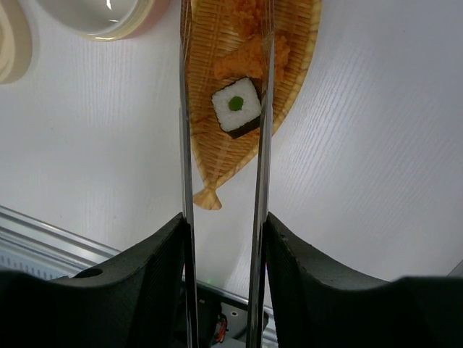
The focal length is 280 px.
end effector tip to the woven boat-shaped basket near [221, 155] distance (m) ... 0.135
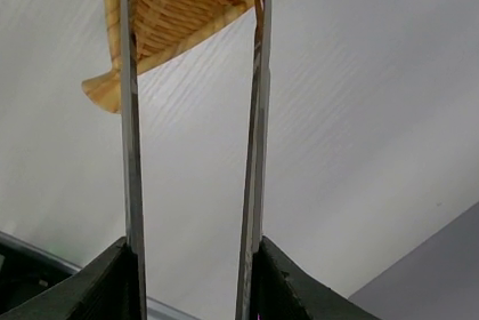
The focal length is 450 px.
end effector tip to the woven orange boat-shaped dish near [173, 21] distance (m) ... 0.142
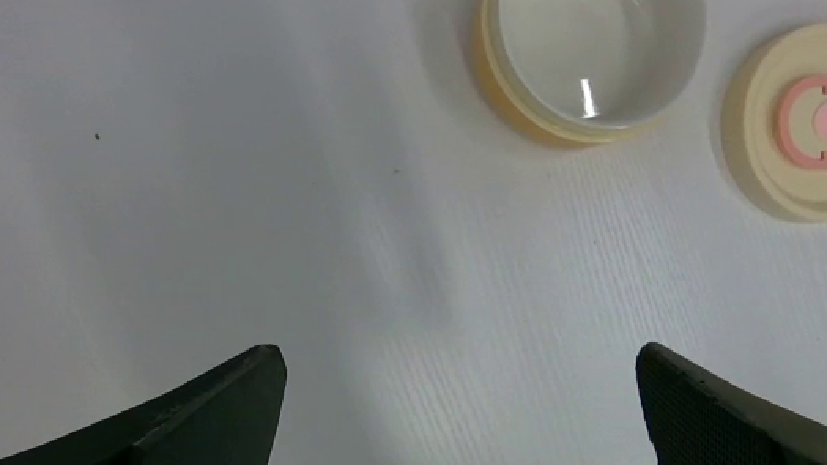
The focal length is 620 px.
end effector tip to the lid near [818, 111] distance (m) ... 0.319
